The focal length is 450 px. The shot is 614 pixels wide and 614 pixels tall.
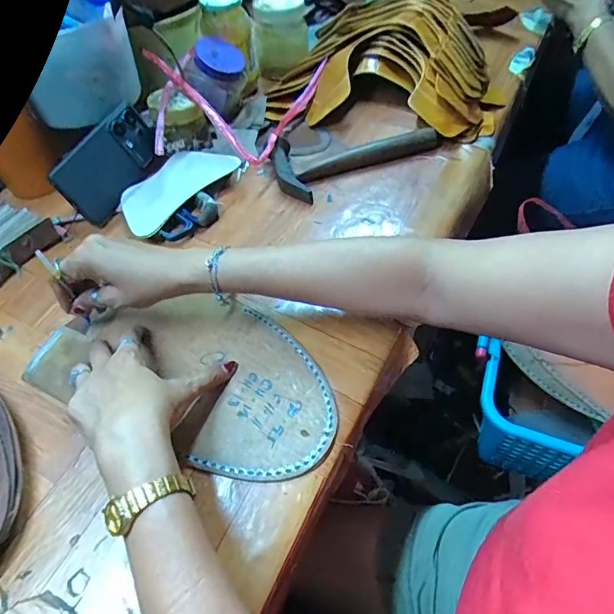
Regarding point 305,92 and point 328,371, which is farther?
point 305,92

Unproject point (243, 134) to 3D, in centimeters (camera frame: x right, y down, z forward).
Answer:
(-9.1, -24.8, 65.2)

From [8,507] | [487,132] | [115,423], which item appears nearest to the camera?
[115,423]

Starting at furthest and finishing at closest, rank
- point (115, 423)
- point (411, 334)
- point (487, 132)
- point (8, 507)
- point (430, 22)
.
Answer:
point (430, 22), point (487, 132), point (411, 334), point (8, 507), point (115, 423)

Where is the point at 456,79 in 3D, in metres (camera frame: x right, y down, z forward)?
(0.202, -0.309, 0.616)

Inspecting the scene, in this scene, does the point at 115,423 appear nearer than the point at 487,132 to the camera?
Yes

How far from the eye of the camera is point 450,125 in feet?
1.98

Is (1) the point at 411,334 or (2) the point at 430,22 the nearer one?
(1) the point at 411,334

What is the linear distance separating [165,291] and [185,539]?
0.21 metres

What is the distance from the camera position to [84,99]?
1.959ft

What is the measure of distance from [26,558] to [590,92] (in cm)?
93.7

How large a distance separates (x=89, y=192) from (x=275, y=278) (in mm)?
312

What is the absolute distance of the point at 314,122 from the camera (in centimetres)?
68.0

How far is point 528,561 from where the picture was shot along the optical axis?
0.836ft

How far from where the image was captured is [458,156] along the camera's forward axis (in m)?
0.60

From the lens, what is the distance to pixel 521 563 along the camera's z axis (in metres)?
0.26

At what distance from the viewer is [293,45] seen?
29.08 inches

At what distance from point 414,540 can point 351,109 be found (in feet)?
1.86

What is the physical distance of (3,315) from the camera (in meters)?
0.50

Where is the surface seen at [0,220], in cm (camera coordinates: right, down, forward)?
(-35.9, -10.1, 53.3)

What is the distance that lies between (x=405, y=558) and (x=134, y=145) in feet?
1.99

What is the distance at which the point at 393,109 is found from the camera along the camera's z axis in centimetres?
66.0

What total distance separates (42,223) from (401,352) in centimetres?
44.1
